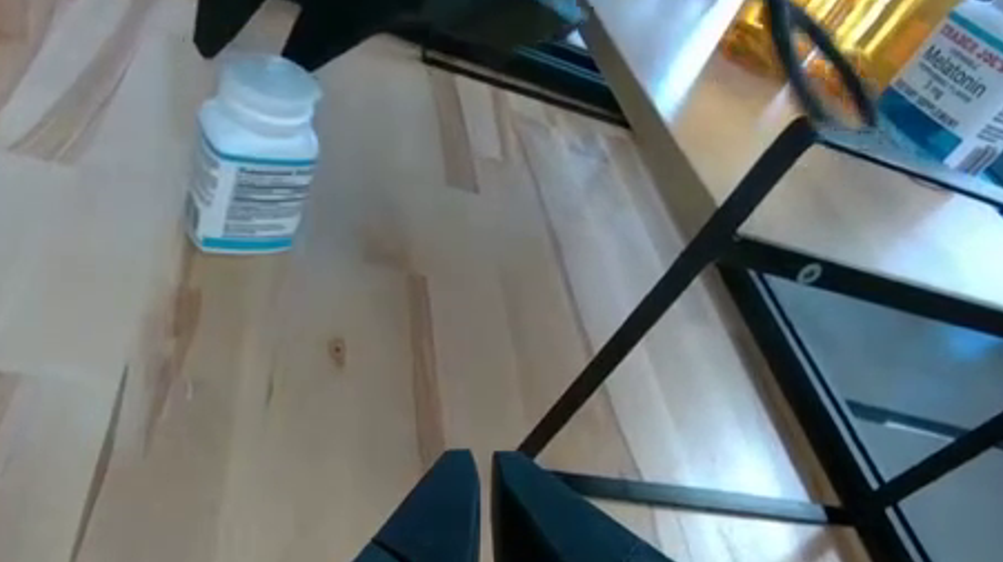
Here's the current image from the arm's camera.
**Question:** If the black frame rail @ (723, 249) were pulled directly toward the bottle @ (259, 145), would it move to the left or right in the image?
**Answer:** left

**Question:** If the black frame rail @ (723, 249) and the bottle @ (259, 145) traded places, would the bottle @ (259, 145) then be on the left or right of the black frame rail @ (723, 249) in the photo?
**Answer:** right

**Question:** Should the robot plan a wider path for the white cap @ (267, 85) than for the bottle @ (259, 145)?
**Answer:** no

**Question:** If a slot were cut just big enough for the white cap @ (267, 85) to pass through lying flat, could the bottle @ (259, 145) also pass through it?
**Answer:** no

**Question:** If you faced the camera, which of your ears, right or left, would be farther from the white cap @ (267, 85)?
**Answer:** left

